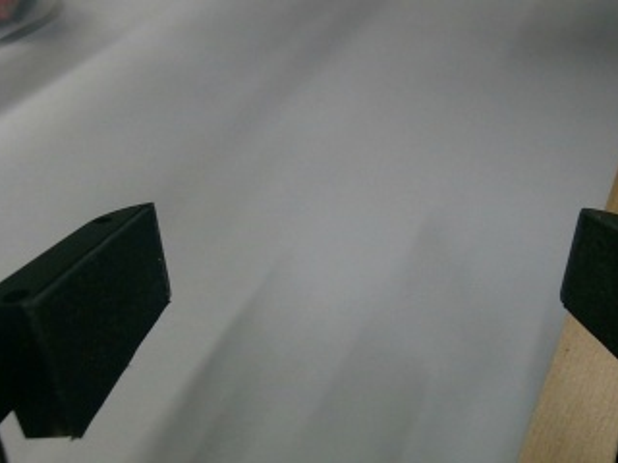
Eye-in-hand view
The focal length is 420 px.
Estimate the extra distance from the camera to point 203,238 compared with point 557,406. Measure in inches.
=> 1.1 inches
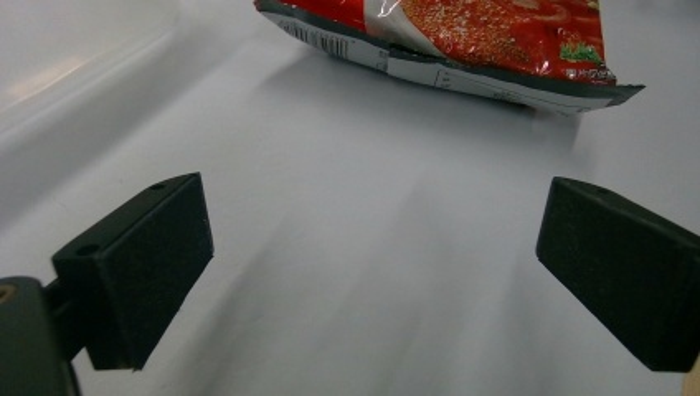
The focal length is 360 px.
Estimate the extra distance from the camera to point 669,159 compared with point 405,367. Measure in inches.
=> 2.2 inches
